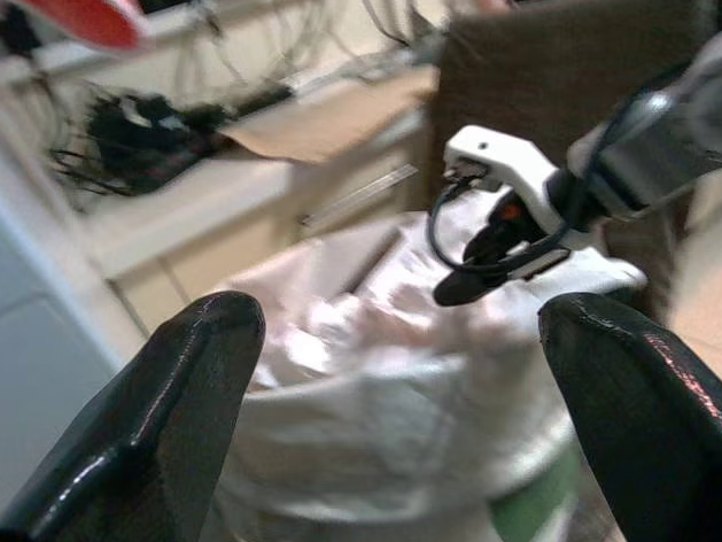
**The spot at pixel (x=316, y=170): less than 30 cm from camera?
[A] Yes [B] No**
B

**what is the distance from camera to the spot at pixel (x=225, y=77) minus the distance to the spot at pixel (x=408, y=218)
[A] 15.6 cm [B] 34.1 cm**
B

**What's the depth of the spot at pixel (x=235, y=134) in this frame?
[A] 47.7 cm [B] 72.6 cm [C] 110.3 cm [D] 167.7 cm**
B

